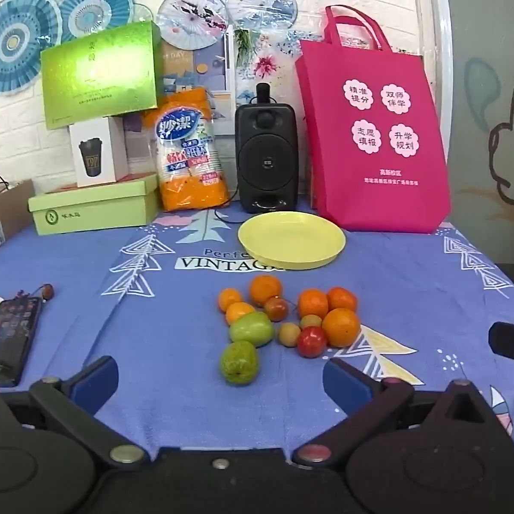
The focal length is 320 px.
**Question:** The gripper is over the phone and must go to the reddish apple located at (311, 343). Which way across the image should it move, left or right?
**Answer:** Right.

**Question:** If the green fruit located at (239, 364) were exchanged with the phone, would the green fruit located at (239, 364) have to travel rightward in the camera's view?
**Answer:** No.

